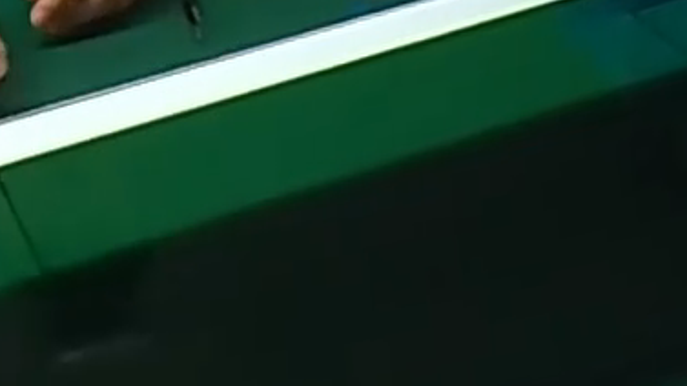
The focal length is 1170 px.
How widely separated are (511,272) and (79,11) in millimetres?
320

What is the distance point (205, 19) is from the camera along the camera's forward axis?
76.8 centimetres

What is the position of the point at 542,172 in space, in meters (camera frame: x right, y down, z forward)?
(0.122, -0.013, 0.733)

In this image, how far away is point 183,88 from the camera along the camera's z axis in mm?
712

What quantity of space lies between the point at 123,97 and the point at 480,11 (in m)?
0.237

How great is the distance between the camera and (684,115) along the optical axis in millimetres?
701

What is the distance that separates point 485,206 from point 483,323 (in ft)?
0.239

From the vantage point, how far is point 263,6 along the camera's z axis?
0.778 meters

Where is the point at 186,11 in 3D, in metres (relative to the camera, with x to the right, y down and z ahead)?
(-0.103, -0.119, 0.774)

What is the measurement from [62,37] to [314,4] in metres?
0.165

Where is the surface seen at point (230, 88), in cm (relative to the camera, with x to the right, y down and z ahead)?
(-6.9, -6.3, 71.2)

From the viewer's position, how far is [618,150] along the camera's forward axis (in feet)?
2.351

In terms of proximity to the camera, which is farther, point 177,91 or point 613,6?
point 613,6

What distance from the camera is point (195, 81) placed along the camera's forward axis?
2.342ft

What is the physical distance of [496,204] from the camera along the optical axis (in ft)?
2.426

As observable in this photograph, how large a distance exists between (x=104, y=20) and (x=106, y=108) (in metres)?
0.083

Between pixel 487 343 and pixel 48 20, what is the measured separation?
0.345m

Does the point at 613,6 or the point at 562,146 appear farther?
the point at 613,6

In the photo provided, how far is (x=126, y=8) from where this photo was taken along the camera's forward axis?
30.20 inches

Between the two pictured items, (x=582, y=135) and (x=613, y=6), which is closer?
(x=582, y=135)

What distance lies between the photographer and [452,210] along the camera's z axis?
74.1cm
